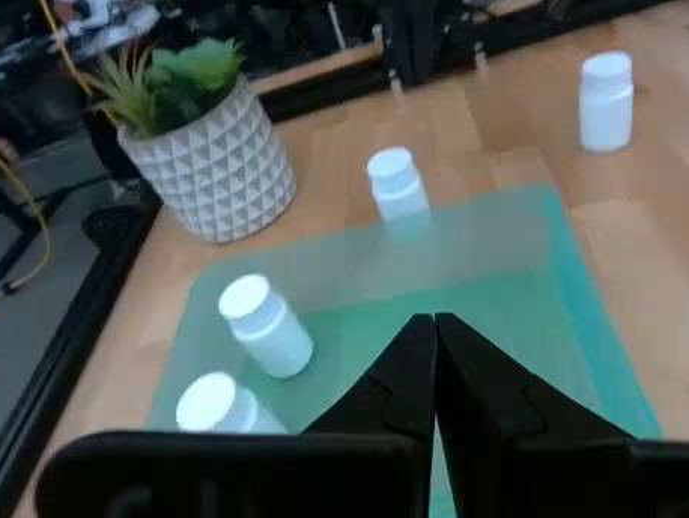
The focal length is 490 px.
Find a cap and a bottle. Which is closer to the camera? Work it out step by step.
Cap: pixel (393, 173), depth ≈ 36.4 cm
Bottle: pixel (270, 332), depth ≈ 31.3 cm
Compare the depths: 31.3 < 36.4
Answer: bottle
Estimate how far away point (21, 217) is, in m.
2.524
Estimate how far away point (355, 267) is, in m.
0.348
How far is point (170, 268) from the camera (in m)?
0.490
